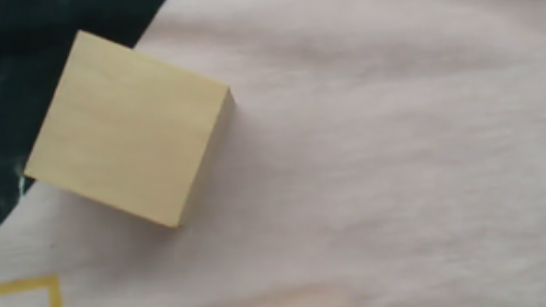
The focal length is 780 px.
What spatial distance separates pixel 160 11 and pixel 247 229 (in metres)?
0.106

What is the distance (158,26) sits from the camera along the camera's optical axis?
35.5 centimetres

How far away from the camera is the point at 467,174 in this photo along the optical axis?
353 mm

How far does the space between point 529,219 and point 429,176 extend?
5.0 cm

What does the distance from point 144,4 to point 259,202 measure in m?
0.102

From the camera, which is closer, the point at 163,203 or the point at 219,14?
the point at 163,203

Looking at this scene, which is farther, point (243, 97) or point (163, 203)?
point (243, 97)

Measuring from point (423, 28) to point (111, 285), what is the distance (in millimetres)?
182

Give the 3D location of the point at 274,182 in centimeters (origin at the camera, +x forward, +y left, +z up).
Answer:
(35.3, -0.1, -1.3)

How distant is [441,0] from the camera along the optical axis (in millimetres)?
356

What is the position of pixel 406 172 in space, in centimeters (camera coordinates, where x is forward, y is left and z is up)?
(35.3, -6.1, -0.9)

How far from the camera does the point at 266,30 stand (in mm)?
355

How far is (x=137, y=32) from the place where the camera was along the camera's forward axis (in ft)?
1.165

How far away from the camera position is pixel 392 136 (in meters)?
0.354

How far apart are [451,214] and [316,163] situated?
6.5 centimetres

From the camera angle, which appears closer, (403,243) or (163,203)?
(163,203)

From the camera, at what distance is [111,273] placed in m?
0.351

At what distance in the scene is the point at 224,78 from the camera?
0.355m

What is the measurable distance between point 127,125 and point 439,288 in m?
0.158

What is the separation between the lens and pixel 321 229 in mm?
352

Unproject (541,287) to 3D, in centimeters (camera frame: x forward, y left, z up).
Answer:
(35.0, -12.2, -6.0)
